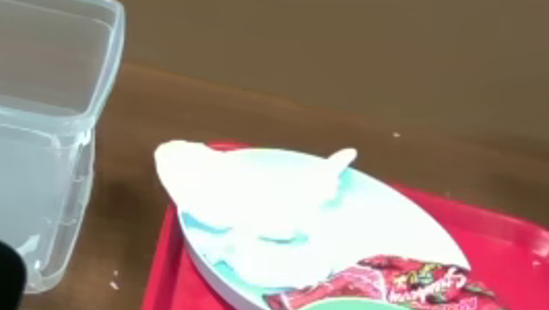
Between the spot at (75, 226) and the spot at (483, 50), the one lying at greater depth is the spot at (483, 50).
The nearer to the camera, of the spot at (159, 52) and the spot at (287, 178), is the spot at (287, 178).
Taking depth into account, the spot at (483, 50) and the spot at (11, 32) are 417 millimeters apart.
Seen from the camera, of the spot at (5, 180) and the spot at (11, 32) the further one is the spot at (11, 32).
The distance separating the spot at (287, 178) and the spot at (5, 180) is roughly 210 millimeters.
